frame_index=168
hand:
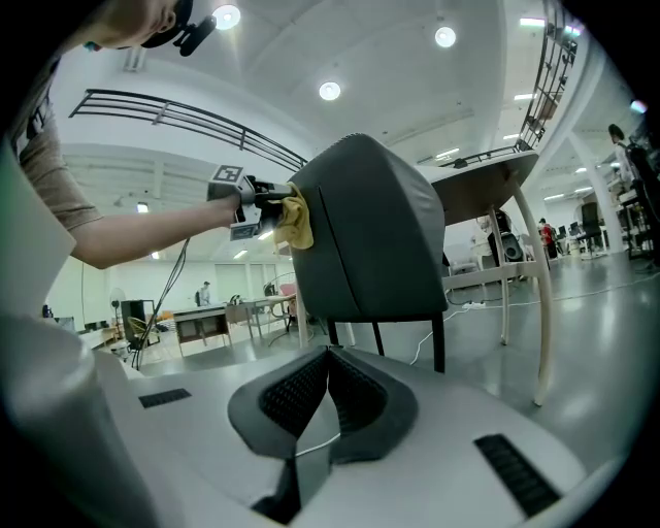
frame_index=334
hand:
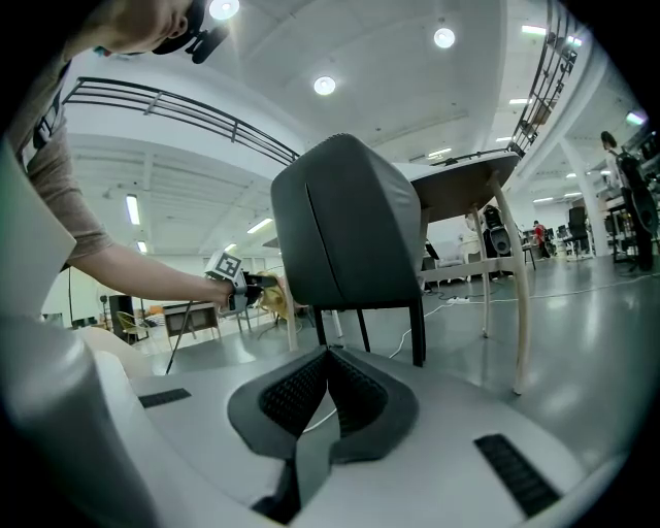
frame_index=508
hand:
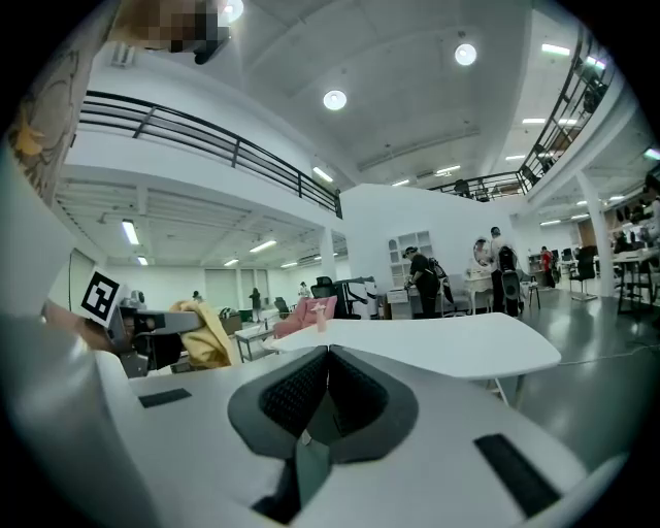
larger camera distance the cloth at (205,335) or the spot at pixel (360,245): The spot at pixel (360,245)
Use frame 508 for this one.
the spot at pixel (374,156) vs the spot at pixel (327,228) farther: The spot at pixel (374,156)
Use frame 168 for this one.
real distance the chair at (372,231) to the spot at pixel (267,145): 3.70 metres
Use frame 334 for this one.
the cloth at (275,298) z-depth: 0.47 metres
